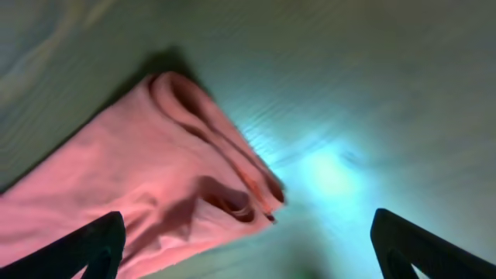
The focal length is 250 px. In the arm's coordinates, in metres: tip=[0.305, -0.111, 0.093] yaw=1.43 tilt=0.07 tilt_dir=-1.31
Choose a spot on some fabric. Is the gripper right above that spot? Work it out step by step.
Fabric: at (160, 163)
Going straight down, the gripper lands at: (255, 122)
Offset right in the image ≈ -0.079 m
Offset up in the image ≈ -0.041 m
Image right, in the arm's axes = (cos(yaw), sin(yaw)) = (cos(1.43), sin(1.43)) = (0.140, 0.990)
Image up, in the arm's axes = (-sin(yaw), cos(yaw)) = (-0.990, 0.140)
Move = offset right × image right + offset up × image up = -0.079 × (0.140, 0.990) + (-0.041) × (-0.990, 0.140) = (0.030, -0.084) m
Goal = tip + move = (0.305, -0.111) + (0.030, -0.084) = (0.335, -0.195) m
Distance to move = √(0.030² + (-0.084)²) = 0.089 m
Lined up (within 0.02 m)? 0.089 ≥ 0.02, so no
